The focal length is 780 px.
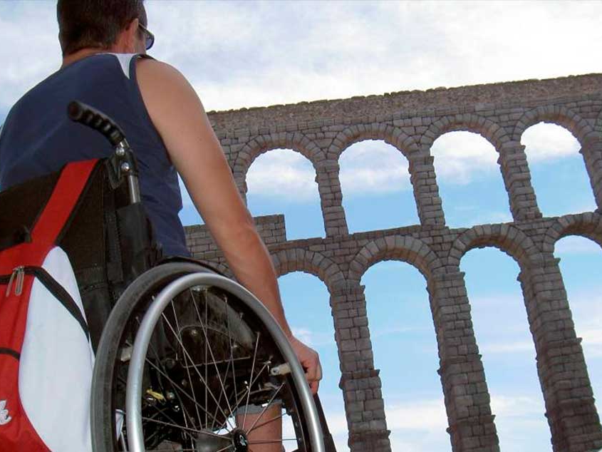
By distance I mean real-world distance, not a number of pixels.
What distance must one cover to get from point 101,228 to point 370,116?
1976cm

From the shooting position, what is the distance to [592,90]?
21.8m

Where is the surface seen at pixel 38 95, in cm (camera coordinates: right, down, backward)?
(-82, -41, -243)

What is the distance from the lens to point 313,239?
19.6 metres

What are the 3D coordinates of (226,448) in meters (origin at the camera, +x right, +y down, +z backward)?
(-0.20, 0.60, -2.08)

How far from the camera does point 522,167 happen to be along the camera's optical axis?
20.8 meters

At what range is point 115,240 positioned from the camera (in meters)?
2.02

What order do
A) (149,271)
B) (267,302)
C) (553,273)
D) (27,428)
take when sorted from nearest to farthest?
(27,428), (149,271), (267,302), (553,273)

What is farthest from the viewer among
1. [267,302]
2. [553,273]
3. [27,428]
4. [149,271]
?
[553,273]

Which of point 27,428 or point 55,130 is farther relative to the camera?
point 55,130

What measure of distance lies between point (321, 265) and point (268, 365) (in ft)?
55.8

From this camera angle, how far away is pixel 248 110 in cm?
2121

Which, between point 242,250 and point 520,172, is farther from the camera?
point 520,172

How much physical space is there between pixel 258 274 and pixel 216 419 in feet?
1.41

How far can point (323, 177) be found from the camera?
810 inches

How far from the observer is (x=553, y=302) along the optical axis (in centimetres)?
1923

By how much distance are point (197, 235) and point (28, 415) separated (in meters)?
18.1

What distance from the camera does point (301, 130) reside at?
69.5 feet

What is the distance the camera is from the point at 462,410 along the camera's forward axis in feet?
58.7

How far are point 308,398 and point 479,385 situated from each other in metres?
16.8

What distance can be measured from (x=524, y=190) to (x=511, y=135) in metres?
1.68

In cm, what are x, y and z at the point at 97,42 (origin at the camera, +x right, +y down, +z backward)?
(-66, -59, -250)

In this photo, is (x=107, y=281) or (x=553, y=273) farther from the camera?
(x=553, y=273)
